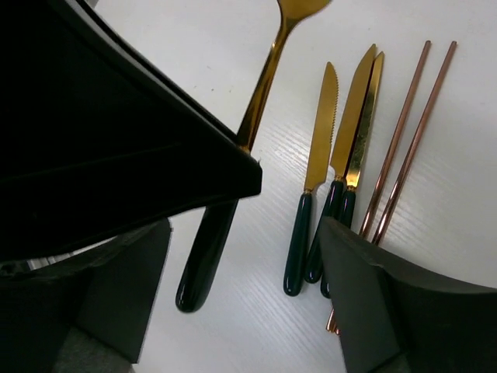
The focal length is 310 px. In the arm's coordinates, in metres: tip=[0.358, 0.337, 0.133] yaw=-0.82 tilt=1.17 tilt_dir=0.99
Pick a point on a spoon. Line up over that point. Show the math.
Spoon: pixel (199, 272)
Going straight down, the gripper lands at: (243, 223)
Offset right in the picture ≈ -0.012 m
Offset up in the picture ≈ -0.023 m
Picture right, in the arm's axes = (cos(yaw), sin(yaw)) = (cos(-0.82), sin(-0.82)) = (0.682, -0.731)
Picture up, in the arm's axes = (-sin(yaw), cos(yaw)) = (0.731, 0.682)
Move = offset right · picture right + offset up · picture up = -0.012 · (0.682, -0.731) + (-0.023) · (0.731, 0.682) = (-0.025, -0.007) m
Goal = tip + move = (0.358, 0.337) + (-0.025, -0.007) = (0.333, 0.330) m
Distance to move = √((-0.025)² + (-0.007)²) = 0.026 m
Lined up to begin with (within 0.02 m)? 0.026 ≥ 0.02, so no
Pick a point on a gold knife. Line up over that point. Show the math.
Gold knife: pixel (320, 151)
Going straight down, the gripper lands at: (243, 223)
Offset right in the picture ≈ 0.007 m
Offset up in the picture ≈ 0.070 m
Picture right, in the arm's axes = (cos(yaw), sin(yaw)) = (cos(-0.82), sin(-0.82)) = (0.682, -0.731)
Picture up, in the arm's axes = (-sin(yaw), cos(yaw)) = (0.731, 0.682)
Move = offset right · picture right + offset up · picture up = 0.007 · (0.682, -0.731) + 0.070 · (0.731, 0.682) = (0.056, 0.043) m
Goal = tip + move = (0.358, 0.337) + (0.056, 0.043) = (0.414, 0.380) m
Distance to move = √(0.056² + 0.043²) = 0.071 m
Lined up to begin with (within 0.02 m)? 0.071 ≥ 0.02, so no
